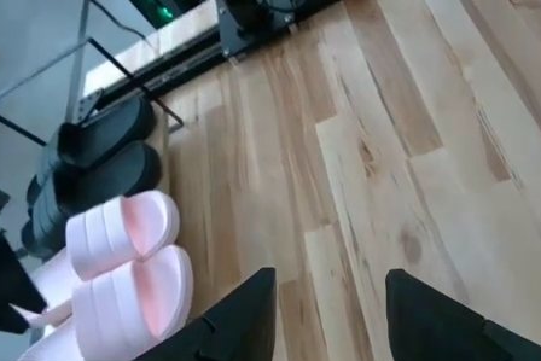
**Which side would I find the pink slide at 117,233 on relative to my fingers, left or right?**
left

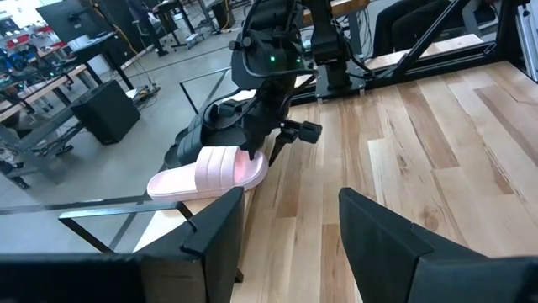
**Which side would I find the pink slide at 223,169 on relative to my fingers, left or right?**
left

